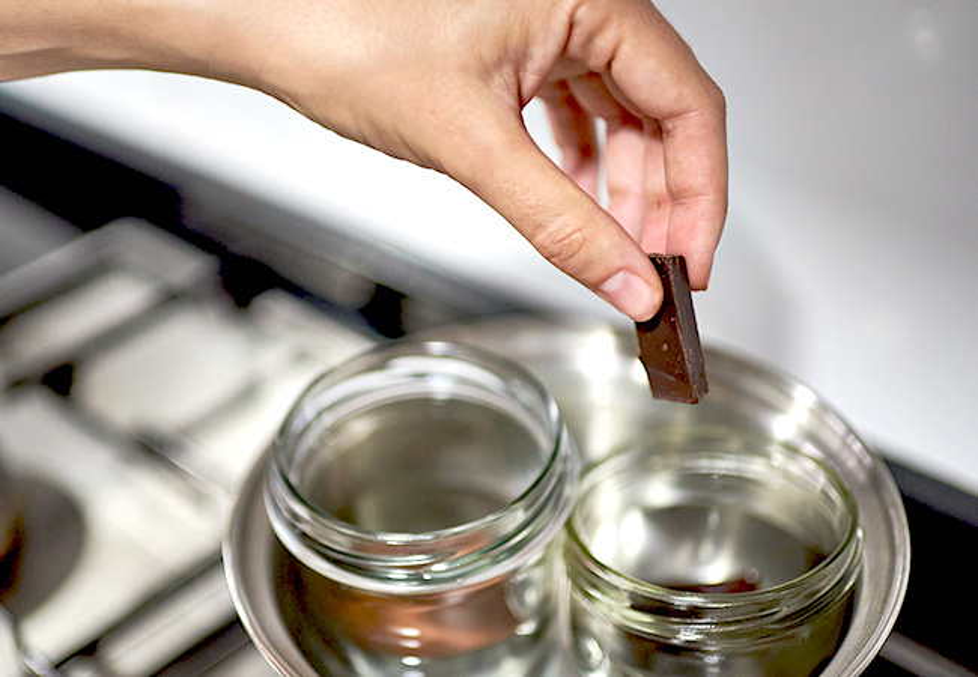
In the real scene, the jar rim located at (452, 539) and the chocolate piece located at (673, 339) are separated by 7.2 centimeters, point to point.
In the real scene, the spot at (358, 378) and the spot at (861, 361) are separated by 15.0 centimeters, point to point.
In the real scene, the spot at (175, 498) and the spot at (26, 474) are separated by 5.2 centimeters, point to point.
